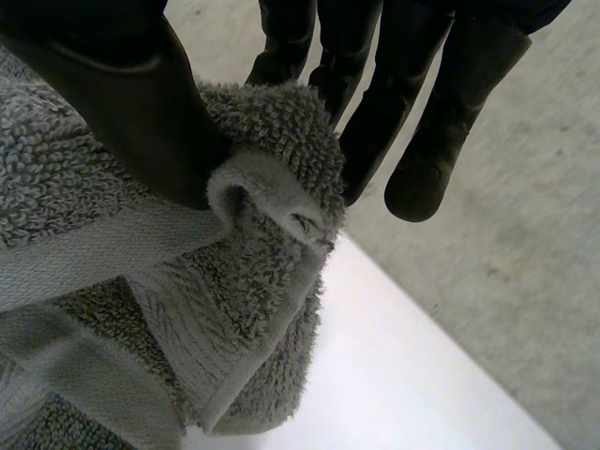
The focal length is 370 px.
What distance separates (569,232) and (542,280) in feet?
0.224

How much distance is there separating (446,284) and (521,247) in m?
0.106

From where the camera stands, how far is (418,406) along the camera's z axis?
33.0 cm

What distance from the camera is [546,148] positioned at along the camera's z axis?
1.447 feet

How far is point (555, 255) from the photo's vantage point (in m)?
0.452

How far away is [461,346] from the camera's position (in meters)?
0.514

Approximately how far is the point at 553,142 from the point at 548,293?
0.187 metres

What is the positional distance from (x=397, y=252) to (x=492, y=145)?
189 mm

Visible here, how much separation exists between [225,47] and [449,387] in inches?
23.39

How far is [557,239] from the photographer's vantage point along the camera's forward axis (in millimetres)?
449

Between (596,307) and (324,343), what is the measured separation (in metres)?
0.362

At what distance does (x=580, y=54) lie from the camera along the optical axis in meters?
0.414

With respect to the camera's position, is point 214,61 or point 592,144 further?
point 214,61

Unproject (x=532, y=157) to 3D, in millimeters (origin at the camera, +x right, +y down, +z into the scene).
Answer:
(288, -80, 448)

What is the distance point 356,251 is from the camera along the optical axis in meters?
0.539

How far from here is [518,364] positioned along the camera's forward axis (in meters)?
0.487

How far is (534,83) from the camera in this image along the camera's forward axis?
1.432 ft

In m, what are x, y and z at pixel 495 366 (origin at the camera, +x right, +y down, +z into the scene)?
(0.271, 0.197, 0.500)

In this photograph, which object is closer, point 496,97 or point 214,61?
point 496,97

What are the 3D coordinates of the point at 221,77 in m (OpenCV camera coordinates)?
(-0.128, -0.246, 0.627)

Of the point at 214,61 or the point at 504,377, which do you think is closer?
the point at 504,377
